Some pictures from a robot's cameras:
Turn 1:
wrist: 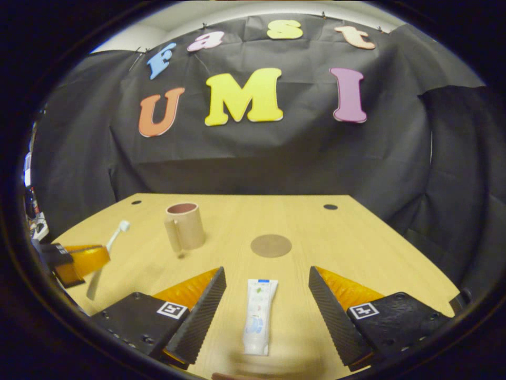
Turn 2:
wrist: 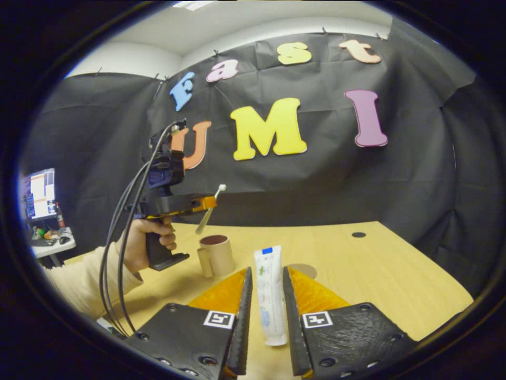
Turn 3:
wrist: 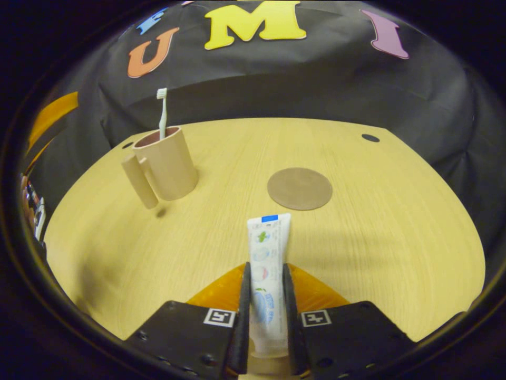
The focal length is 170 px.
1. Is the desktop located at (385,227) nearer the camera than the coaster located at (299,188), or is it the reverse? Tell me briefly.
The desktop, it seems.
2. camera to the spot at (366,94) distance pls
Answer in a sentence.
The camera is 0.37m from the spot at (366,94).
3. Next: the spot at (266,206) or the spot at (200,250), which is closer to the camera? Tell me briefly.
Going with the spot at (200,250).
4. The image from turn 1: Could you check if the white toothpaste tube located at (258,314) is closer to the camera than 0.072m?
no
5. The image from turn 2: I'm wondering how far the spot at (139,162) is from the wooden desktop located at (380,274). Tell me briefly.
Straight line: 1.47m.
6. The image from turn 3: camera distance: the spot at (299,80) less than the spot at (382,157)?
no
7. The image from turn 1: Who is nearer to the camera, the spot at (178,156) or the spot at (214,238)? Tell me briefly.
the spot at (214,238)
